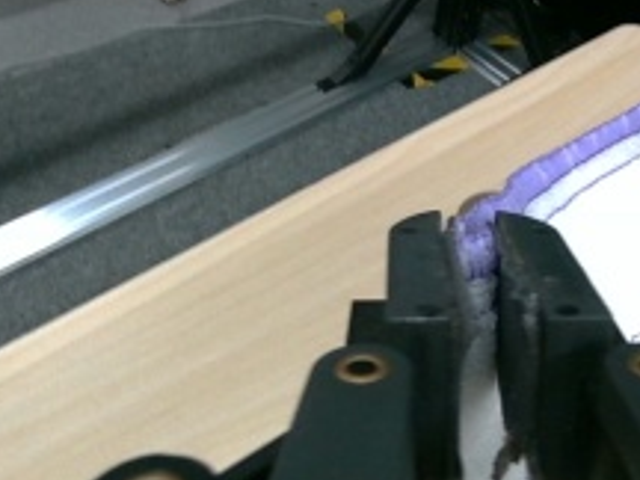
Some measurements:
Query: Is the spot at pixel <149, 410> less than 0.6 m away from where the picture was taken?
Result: yep
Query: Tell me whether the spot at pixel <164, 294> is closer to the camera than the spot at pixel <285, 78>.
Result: yep
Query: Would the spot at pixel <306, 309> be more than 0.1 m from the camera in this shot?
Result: yep
